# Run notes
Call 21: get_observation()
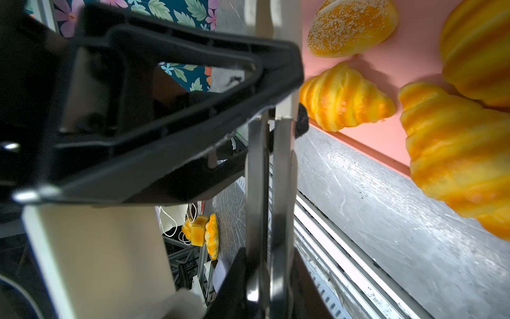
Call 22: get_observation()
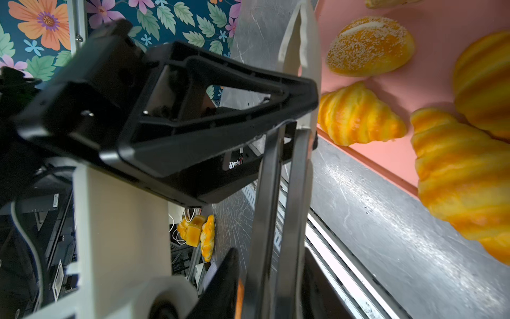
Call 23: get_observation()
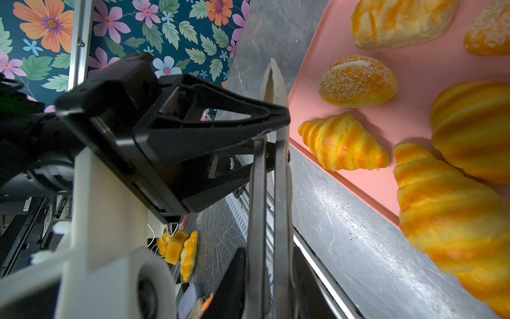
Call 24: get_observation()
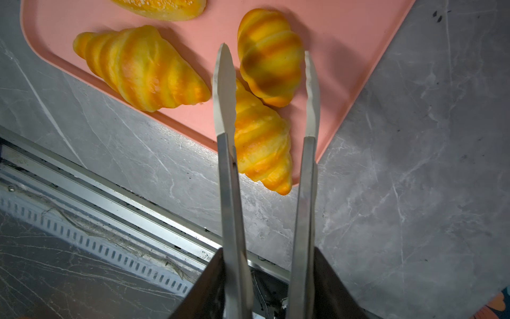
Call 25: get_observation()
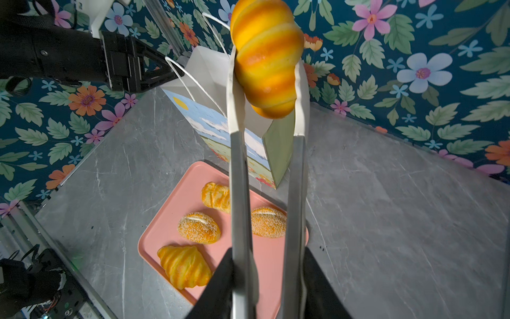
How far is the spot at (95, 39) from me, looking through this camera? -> 22.9 cm.
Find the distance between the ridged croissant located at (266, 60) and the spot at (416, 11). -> 36.4 cm.
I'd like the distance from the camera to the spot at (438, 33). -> 30.9 cm.
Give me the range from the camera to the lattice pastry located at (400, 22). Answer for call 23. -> 21.0 cm.
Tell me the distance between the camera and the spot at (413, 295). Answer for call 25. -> 37.0 cm.
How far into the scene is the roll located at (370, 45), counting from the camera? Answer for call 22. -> 21.3 cm.
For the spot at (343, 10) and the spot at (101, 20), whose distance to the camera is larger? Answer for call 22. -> The spot at (101, 20).
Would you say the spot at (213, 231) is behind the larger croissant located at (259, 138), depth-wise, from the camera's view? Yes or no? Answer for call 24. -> Yes.
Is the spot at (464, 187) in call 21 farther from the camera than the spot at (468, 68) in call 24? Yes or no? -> No.
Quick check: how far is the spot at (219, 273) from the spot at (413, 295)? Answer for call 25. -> 50.1 cm.
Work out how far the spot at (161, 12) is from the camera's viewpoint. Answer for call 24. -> 17.7 cm.
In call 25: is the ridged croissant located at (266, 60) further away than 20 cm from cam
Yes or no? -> No.
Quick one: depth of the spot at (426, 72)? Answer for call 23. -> 21.8 cm.
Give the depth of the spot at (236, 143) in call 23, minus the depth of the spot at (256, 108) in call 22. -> 2.2 cm.
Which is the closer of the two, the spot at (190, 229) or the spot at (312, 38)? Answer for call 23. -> The spot at (312, 38).
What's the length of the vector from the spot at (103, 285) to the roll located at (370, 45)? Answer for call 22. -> 28.6 cm.
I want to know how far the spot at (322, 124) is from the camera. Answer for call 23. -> 26.9 cm.
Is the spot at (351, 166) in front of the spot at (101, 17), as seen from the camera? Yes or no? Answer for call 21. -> No.
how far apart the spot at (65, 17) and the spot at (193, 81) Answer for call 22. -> 65.7 cm.
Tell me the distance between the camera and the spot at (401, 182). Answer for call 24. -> 24.5 cm.
